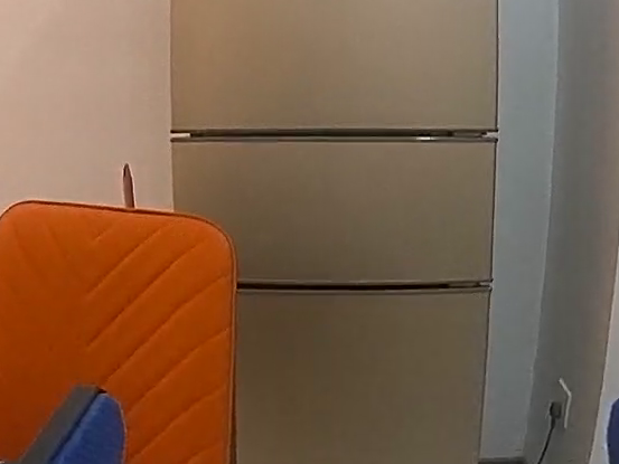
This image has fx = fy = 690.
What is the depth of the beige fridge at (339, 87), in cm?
107.8
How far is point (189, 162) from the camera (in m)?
1.062
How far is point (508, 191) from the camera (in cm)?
160.5
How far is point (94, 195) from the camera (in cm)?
158.0
